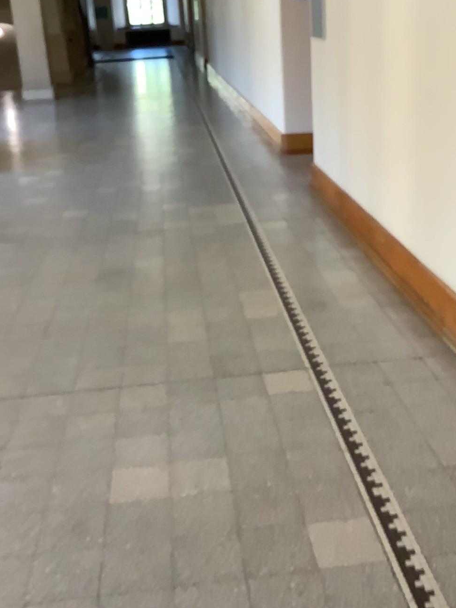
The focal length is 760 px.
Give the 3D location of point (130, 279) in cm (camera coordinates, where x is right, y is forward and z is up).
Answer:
(-58, 446, 15)

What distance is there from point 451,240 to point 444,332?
16.3 inches

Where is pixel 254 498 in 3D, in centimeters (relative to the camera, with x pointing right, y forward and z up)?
(8, 247, -62)

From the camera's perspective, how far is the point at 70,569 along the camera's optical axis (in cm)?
222

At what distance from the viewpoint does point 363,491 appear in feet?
8.05

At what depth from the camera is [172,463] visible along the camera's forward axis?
269cm

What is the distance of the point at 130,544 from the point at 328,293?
82.8 inches

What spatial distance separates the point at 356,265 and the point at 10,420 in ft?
7.55

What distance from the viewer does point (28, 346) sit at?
3648 millimetres

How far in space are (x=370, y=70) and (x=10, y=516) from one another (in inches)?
123

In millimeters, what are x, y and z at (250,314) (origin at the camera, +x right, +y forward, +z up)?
(115, 3873, -54)

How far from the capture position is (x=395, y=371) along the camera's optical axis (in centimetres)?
319

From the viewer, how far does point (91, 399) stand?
3.14 m

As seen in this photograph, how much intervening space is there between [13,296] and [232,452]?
207 cm

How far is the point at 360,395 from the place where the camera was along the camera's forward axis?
3027 mm

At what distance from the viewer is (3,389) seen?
3261 mm

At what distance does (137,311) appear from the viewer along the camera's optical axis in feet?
13.1
